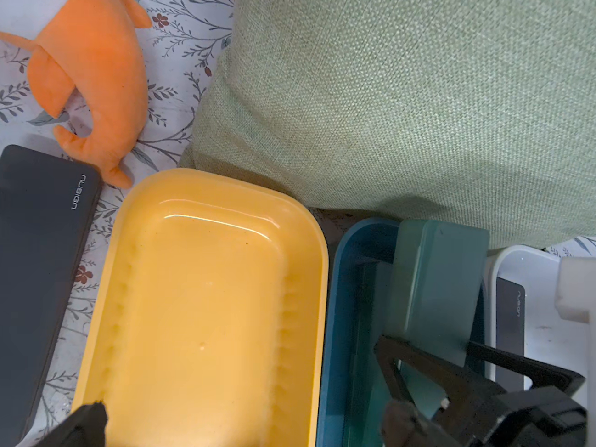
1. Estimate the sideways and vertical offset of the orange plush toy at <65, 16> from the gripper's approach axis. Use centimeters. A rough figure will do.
In gripper coordinates, pointing the fingers straight at the orange plush toy at <65, 16> calls for a shift of 13 cm to the left and 13 cm up.
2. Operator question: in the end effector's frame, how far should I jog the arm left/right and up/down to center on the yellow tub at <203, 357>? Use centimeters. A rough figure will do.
The in-plane displacement from the gripper axis to the yellow tub at <203, 357> amounts to 4 cm to the left and 11 cm down.
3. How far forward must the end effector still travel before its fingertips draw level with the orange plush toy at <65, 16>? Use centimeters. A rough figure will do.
The orange plush toy at <65, 16> is 20 cm ahead.
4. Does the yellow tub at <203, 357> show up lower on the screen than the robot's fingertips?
No.
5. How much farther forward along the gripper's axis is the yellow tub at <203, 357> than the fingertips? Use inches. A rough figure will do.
Roughly 5 in.
